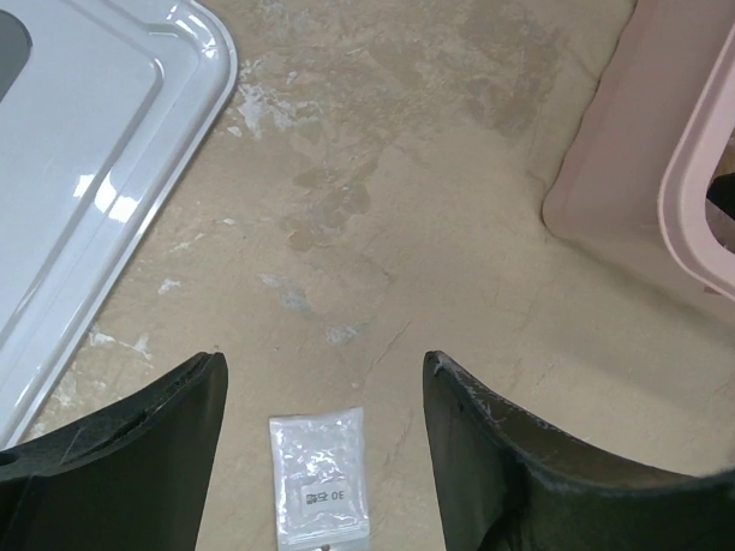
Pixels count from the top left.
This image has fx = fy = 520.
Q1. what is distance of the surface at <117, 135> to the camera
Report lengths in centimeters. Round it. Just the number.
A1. 27

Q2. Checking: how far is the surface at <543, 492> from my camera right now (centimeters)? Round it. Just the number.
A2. 6

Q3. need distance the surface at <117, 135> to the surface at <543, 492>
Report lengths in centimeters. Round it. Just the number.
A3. 28

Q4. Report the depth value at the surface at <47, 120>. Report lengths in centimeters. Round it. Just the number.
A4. 26

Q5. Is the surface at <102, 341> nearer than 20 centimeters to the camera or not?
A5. no

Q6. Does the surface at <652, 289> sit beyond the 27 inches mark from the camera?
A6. no

